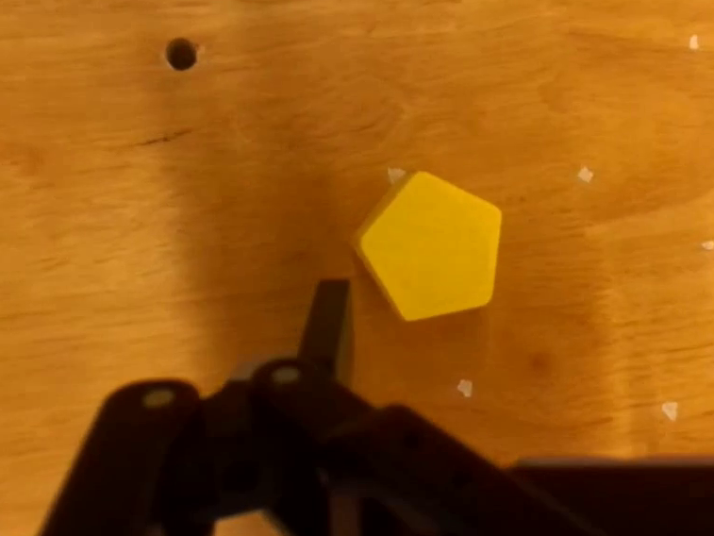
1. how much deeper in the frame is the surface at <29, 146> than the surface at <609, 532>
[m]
Just about 0.149 m.
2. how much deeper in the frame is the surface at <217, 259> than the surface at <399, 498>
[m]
Just about 0.149 m.
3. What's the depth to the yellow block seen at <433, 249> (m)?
Its depth is about 0.212 m.
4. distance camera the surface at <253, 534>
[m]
Estimated at 0.237 m.
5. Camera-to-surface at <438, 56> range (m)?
I'd estimate 0.231 m.
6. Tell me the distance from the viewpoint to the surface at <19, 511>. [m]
The surface at <19, 511> sits about 0.234 m away.
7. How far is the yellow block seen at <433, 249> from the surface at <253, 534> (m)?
Roughly 0.113 m in a straight line.
